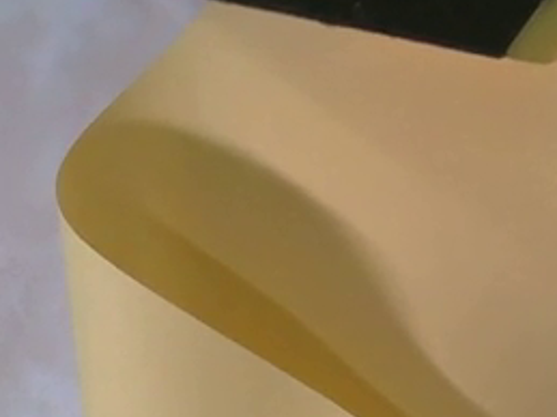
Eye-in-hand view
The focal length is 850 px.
Report the depth value at point (179,97). (in centimeters)
=> Estimated at 12.6 cm.
So how far away from us is point (480,114) in this picture? (in centimeters)
=> About 10.9 cm.
Tell me the distance between point (179,97) and point (480,114). (in centimeters)
=> That's roughly 4.4 cm.
At what distance from the camera does point (379,162) appear? (in centimeters)
=> Depth: 11.3 cm.
